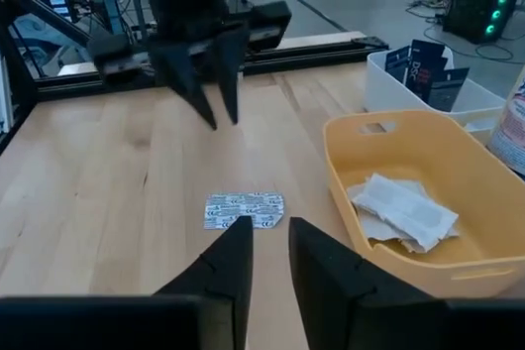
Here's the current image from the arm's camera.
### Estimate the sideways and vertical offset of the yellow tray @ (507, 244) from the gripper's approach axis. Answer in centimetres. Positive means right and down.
(22.8, 10.3)

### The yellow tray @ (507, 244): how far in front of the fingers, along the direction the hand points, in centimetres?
15.3

